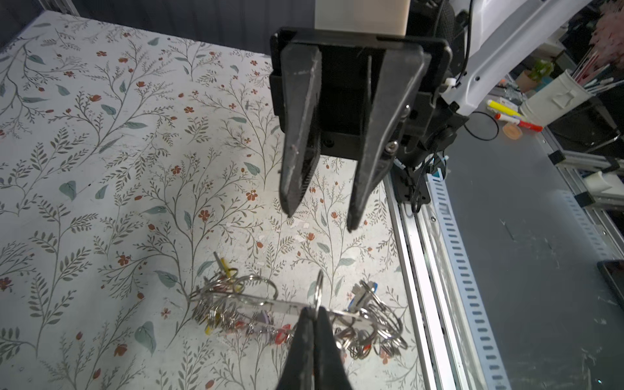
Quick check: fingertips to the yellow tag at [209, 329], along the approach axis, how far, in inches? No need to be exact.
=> The yellow tag at [209, 329] is 4 inches ahead.
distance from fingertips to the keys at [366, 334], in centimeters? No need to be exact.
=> 25 centimeters from the fingertips.
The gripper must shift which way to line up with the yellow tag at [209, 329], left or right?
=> I'd say left.
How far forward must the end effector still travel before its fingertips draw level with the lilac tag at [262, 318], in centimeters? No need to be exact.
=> Approximately 13 centimeters.
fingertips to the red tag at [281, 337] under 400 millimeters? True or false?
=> true
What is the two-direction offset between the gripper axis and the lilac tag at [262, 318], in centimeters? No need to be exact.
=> It's 6 centimeters to the left and 18 centimeters down in the gripper's frame.
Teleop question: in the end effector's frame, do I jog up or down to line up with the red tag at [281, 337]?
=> For pointing at the red tag at [281, 337], the required vertical shift in the tool frame is down.
